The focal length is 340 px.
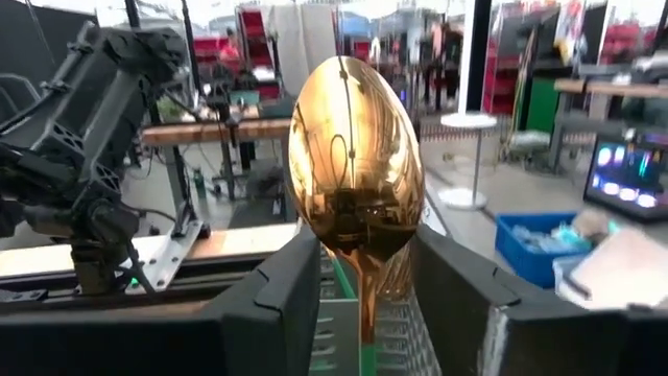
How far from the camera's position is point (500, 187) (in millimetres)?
2813

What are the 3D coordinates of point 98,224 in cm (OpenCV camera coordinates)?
(-27.1, 4.2, 38.7)

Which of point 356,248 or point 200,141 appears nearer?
point 356,248

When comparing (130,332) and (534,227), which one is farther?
(534,227)

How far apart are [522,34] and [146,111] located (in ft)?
12.718

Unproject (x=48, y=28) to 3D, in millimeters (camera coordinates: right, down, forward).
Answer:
(-2216, -1236, 2607)

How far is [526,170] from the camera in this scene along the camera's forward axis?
3177mm

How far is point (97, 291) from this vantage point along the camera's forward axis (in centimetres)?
41.9

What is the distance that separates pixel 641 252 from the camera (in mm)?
1256

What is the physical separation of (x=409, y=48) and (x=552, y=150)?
1.993 meters

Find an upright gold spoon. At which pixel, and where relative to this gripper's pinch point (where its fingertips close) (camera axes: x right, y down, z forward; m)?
(355, 166), offset (-0.005, -0.024, -0.018)

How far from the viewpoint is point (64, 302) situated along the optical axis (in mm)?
415

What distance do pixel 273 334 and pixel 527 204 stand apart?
2806mm

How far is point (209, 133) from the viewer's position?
166.4 cm

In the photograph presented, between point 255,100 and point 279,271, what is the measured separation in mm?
2099

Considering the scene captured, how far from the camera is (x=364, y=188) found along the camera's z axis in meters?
0.091

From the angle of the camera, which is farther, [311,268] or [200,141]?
[200,141]

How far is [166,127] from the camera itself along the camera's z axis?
1.745 metres
